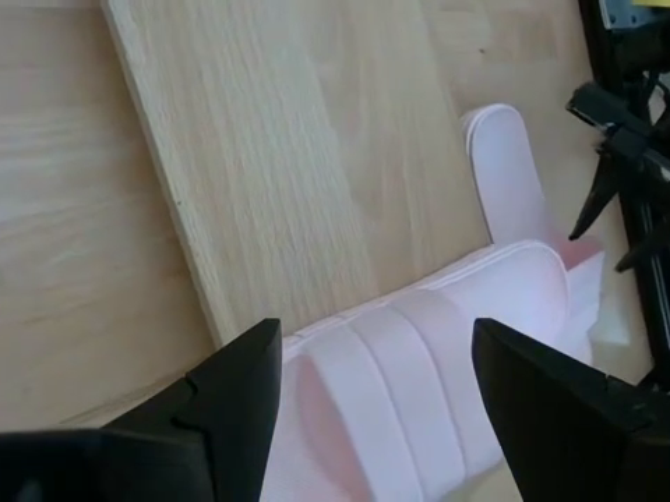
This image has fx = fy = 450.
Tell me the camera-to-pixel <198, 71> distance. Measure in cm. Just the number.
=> 21
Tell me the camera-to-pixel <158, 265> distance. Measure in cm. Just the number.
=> 23
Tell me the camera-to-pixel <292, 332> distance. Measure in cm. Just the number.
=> 22
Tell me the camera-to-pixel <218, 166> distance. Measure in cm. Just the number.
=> 21
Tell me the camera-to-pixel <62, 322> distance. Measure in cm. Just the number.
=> 21
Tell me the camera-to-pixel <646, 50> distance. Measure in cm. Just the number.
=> 47
